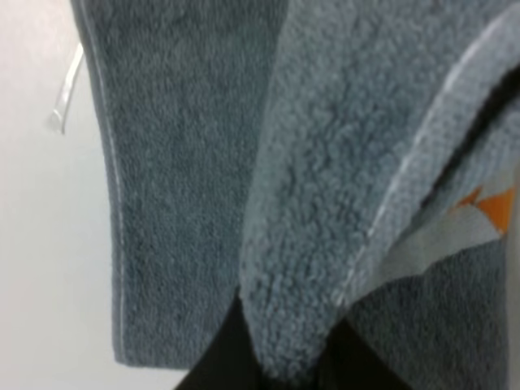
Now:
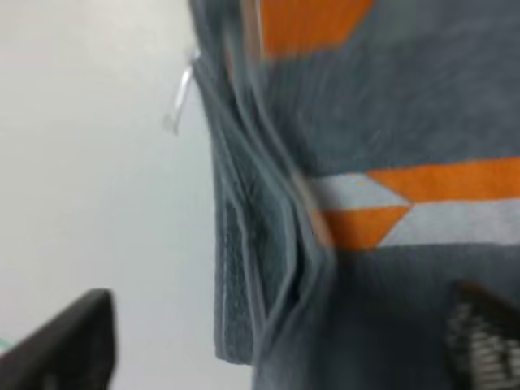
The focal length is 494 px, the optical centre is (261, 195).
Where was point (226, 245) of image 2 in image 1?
[124, 247]
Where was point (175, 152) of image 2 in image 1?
[65, 151]
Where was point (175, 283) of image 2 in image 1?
[73, 288]
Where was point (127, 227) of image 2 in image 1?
[18, 232]
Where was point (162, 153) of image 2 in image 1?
[52, 152]
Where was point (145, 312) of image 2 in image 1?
[42, 321]
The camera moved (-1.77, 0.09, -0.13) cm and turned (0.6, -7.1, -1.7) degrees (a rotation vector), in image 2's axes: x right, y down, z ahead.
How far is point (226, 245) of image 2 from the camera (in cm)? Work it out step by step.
Match in image 1: (124, 247)
Lens distortion: small
Corrected for the turn = (124, 247) rotated by (-0.6, 7.1, 1.7) degrees = (186, 248)
Parallax in x = 186 - 226 = -40 px
Pixels from centre = 186 - 261 = -75 px
Depth = (focal length × move right - pixels from centre × move ahead) / parallax = (494 × (-1.77) - (-75) × (-0.13)) / (-40) = (-874.38 - 9.75) / (-40) = -884.13 / (-40) = 22.1 cm
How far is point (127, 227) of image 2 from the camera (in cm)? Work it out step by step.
Match in image 1: (18, 232)
Lens distortion: small
Corrected for the turn = (18, 232) rotated by (-0.6, 7.1, 1.7) degrees = (89, 229)
Parallax in x = 89 - 127 = -38 px
Pixels from centre = 89 - 261 = -172 px
Depth = (focal length × move right - pixels from centre × move ahead) / parallax = (494 × (-1.77) - (-172) × (-0.13)) / (-38) = (-874.38 - 22.36) / (-38) = -896.74 / (-38) = 23.6 cm
